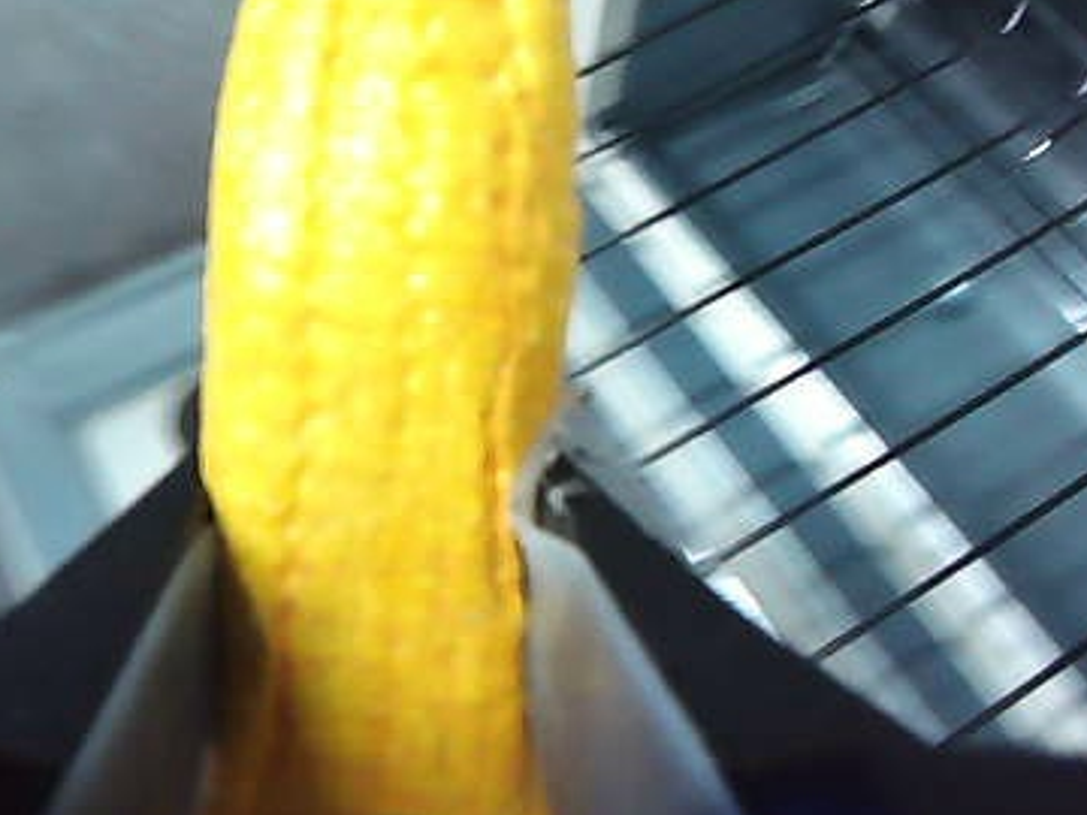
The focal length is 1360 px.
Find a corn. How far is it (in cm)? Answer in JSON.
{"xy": [391, 233], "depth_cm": 11.0}
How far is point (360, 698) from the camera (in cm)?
11.2
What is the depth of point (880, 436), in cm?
33.8
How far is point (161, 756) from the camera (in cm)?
9.6
